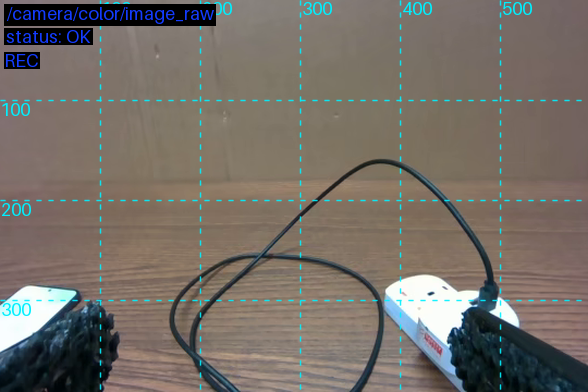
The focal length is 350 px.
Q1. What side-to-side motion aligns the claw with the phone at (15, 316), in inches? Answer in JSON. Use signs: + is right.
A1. {"right_in": -10.8}

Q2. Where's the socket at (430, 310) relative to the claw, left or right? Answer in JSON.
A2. {"estimate": "right"}

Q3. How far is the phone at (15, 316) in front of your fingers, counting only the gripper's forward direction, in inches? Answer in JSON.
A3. {"estimate_in": 7.6}

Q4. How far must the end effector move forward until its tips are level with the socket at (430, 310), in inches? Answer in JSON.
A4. {"estimate_in": 5.5}

